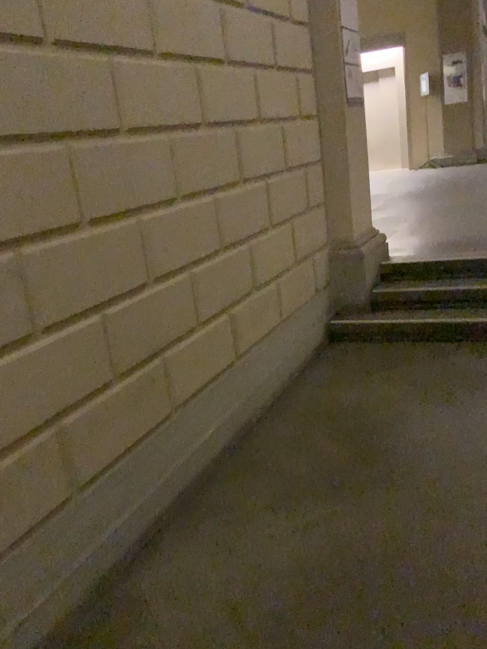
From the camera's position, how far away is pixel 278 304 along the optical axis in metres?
3.85

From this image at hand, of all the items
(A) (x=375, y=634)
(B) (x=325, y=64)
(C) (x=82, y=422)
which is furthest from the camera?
(B) (x=325, y=64)

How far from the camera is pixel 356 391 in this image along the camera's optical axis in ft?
11.9

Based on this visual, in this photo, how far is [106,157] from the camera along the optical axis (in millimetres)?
2331

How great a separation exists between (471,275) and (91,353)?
3.27m

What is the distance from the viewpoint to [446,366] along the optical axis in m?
3.80

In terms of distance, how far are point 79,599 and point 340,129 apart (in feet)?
11.8

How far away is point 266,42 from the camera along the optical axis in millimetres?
3738

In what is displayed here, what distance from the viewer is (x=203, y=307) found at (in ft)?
9.90

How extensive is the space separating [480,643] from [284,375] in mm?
2158

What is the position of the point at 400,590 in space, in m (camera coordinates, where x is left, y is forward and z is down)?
(-0.48, 2.02, 0.82)

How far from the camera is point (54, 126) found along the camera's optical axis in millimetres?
2076

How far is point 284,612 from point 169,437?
0.92m

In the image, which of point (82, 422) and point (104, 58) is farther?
point (104, 58)

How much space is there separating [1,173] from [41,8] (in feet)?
1.87

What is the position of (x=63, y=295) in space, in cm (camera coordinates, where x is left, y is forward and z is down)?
(58, 211, -9)

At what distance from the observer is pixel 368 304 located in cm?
474

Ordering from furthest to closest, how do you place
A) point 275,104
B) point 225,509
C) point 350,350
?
point 350,350, point 275,104, point 225,509

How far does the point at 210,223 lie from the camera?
3071 millimetres

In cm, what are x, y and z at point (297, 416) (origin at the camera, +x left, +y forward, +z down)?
(-28, 342, 48)

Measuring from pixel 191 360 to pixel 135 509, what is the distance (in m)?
0.75

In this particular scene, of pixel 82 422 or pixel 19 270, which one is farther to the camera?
pixel 82 422

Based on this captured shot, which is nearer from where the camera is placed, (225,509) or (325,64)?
(225,509)
